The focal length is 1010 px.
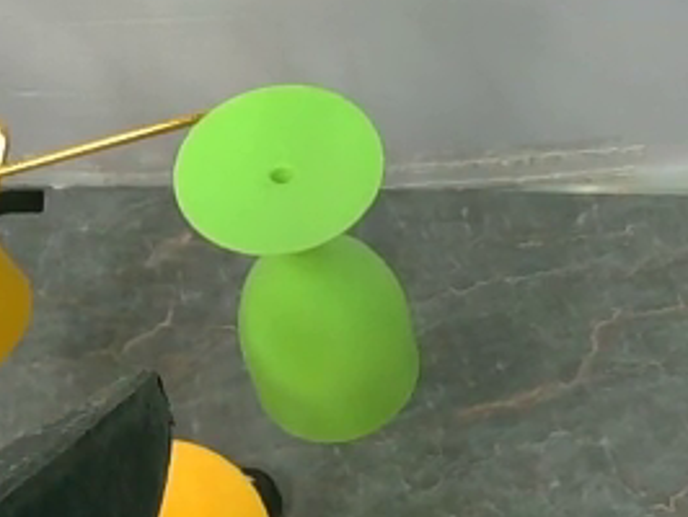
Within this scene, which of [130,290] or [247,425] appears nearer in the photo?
[247,425]

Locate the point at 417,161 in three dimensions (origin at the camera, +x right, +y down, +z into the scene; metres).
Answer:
(0.052, -0.066, 0.694)

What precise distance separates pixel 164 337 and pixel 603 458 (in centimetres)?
28.8

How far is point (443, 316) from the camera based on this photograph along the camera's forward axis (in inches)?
25.27

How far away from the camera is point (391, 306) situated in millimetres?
450

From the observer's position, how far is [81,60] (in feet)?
2.092

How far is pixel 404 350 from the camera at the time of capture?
475 millimetres

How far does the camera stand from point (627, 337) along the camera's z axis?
24.16 inches

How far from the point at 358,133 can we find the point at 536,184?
0.332 meters

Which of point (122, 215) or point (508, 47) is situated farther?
point (122, 215)

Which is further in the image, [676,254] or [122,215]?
[122,215]

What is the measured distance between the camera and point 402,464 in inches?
23.34

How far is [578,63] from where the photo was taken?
608 millimetres

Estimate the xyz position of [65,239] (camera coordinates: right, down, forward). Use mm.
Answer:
(-188, -13, 720)

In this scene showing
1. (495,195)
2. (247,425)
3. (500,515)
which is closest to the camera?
(500,515)

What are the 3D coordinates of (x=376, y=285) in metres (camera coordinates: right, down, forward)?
(0.015, 0.012, 0.440)

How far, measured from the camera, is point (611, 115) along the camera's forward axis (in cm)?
64.7

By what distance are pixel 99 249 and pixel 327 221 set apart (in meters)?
0.387

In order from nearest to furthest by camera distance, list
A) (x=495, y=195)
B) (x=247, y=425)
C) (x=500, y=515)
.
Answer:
(x=500, y=515) → (x=247, y=425) → (x=495, y=195)

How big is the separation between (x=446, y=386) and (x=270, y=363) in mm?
204

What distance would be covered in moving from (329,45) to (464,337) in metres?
0.196

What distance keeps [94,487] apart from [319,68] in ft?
1.711

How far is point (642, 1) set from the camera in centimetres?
56.1
